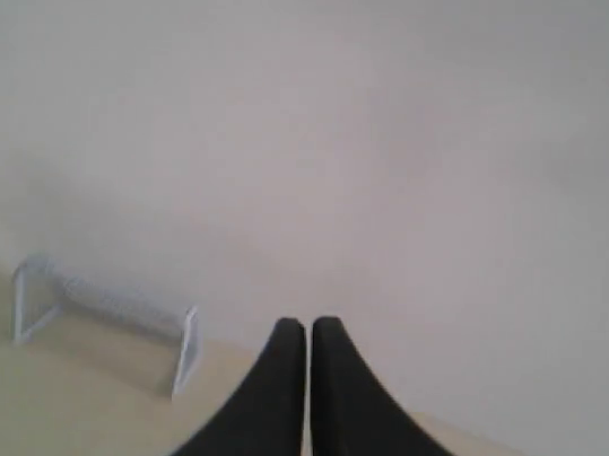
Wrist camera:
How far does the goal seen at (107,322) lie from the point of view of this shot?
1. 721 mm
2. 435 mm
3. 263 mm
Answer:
1
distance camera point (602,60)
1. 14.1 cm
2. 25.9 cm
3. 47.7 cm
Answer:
3
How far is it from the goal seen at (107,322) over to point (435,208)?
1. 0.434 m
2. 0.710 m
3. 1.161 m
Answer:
1
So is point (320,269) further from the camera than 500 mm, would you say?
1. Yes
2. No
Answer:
1
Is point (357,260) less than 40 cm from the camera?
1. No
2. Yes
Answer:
1
